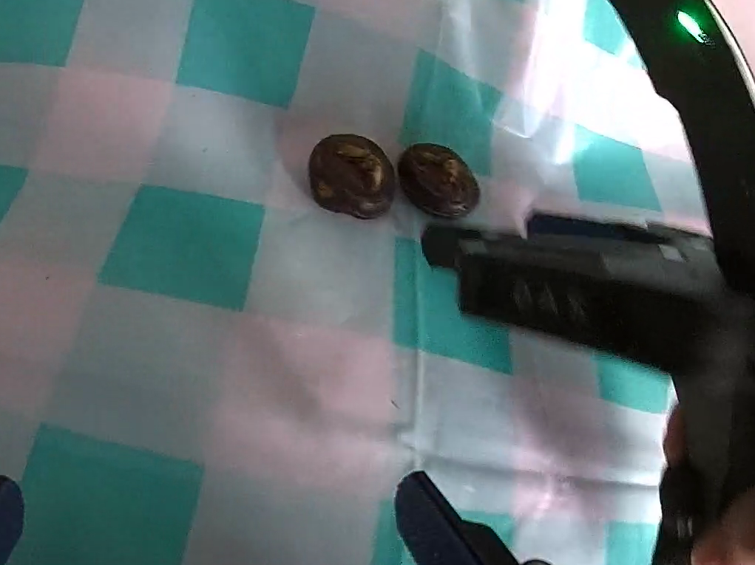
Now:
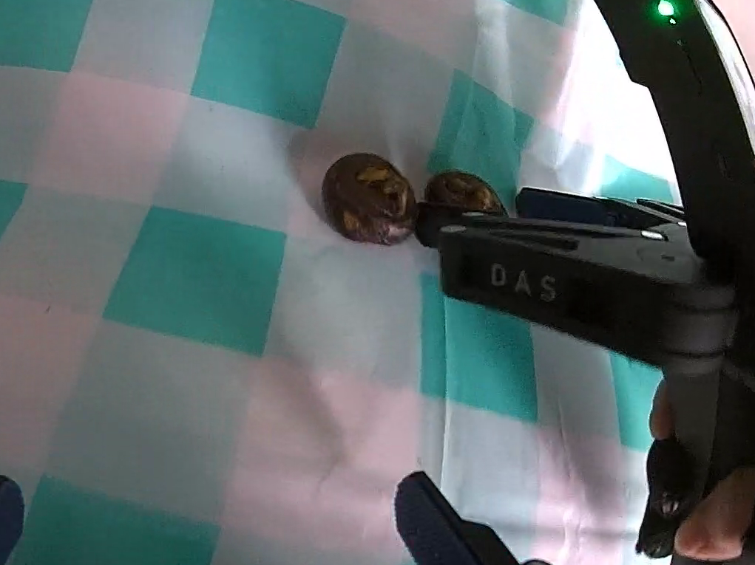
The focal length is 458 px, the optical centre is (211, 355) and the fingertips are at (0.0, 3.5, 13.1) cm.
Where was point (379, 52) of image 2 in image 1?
[349, 36]
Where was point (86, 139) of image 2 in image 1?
[81, 127]
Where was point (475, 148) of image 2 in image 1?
[443, 120]
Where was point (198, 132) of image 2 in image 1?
[184, 117]
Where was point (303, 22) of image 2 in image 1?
[276, 12]
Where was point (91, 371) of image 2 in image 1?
[86, 329]
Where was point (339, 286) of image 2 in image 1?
[316, 251]
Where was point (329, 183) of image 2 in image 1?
[312, 162]
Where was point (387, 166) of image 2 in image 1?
[369, 145]
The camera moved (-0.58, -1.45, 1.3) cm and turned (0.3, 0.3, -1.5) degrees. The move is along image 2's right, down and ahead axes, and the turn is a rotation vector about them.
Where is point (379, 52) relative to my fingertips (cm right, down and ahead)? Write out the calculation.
In image 1: (349, 36)
Lens distortion: too large to triangulate
Depth by eye ≈ 15.7 cm
Right of the camera ≈ 7.3 cm
Down from the camera ≈ -13.2 cm
Offset = (right, down, depth) − fingertips = (7.3, -13.2, 15.7) − (0.0, 3.5, 13.1) = (7.3, -16.7, 2.6) cm
Between the fingers? no
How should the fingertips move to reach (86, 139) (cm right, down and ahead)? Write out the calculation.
In image 1: (81, 127)
Lens distortion: too large to triangulate
Depth by eye ≈ 17.7 cm
Right of the camera ≈ -5.4 cm
Down from the camera ≈ -9.3 cm
Offset = (right, down, depth) − fingertips = (-5.4, -9.3, 17.7) − (0.0, 3.5, 13.1) = (-5.4, -12.8, 4.6) cm
Between the fingers? no
